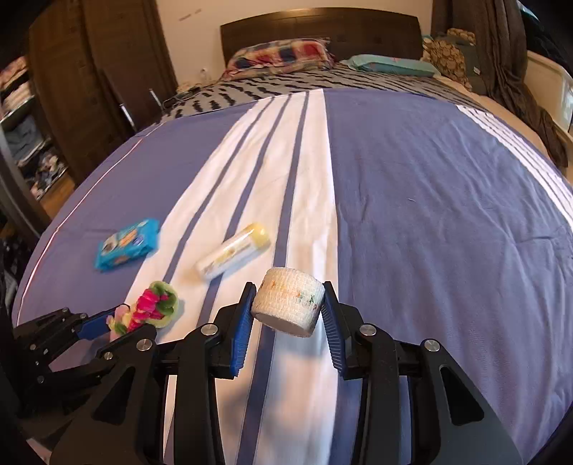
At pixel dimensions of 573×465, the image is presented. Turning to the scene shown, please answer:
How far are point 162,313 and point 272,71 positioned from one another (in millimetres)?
1329

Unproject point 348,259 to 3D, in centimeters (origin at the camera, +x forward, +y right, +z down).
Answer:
(16.7, 4.8, 1.9)

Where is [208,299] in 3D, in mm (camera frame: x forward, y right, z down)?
(164, -62, 52)

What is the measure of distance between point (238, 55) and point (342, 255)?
4.844 ft

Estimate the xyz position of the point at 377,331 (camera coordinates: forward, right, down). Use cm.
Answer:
(7.7, 3.6, 3.8)

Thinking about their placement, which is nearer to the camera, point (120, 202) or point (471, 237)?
point (471, 237)

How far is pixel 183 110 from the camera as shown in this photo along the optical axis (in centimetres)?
76.5

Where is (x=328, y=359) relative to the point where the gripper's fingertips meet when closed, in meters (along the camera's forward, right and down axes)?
(-0.010, 0.025, 0.040)

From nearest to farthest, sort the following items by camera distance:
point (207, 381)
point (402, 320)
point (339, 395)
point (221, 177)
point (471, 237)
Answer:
point (207, 381) < point (339, 395) < point (402, 320) < point (471, 237) < point (221, 177)

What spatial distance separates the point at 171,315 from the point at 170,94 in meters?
2.056

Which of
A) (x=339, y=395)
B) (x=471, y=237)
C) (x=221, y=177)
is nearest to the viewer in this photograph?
(x=339, y=395)

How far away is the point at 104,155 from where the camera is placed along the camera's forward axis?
3.284 feet

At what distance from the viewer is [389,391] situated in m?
0.046

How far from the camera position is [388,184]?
0.724 ft

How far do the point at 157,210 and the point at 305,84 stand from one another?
2.469ft

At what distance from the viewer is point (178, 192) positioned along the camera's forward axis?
287mm

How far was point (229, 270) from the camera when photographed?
0.593ft

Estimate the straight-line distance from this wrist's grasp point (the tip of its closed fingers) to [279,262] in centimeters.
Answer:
5.0

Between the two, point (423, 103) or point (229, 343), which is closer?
point (229, 343)

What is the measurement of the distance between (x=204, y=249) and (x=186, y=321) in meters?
0.074

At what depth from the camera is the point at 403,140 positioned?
0.956 ft

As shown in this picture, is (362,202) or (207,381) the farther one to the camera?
(362,202)

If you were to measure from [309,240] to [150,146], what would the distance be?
1.819 ft

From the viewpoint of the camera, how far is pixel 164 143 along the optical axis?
47.4 centimetres

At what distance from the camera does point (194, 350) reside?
0.213ft

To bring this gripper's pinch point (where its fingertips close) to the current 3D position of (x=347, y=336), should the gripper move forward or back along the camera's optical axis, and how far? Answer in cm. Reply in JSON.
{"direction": "back", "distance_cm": 5.3}

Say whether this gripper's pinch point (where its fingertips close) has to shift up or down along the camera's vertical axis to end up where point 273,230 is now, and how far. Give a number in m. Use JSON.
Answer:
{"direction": "up", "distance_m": 0.041}
